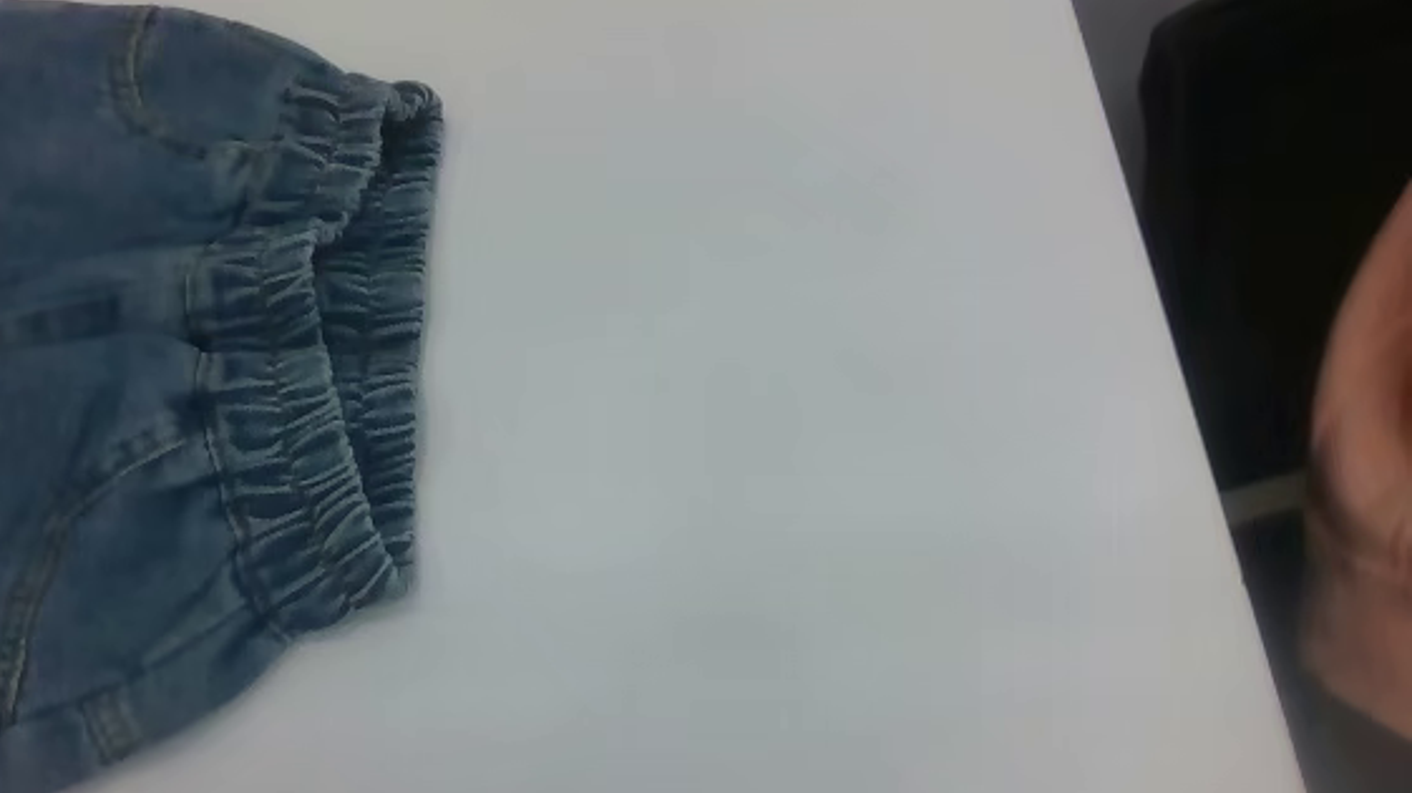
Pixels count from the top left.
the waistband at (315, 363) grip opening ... 7.1 cm.
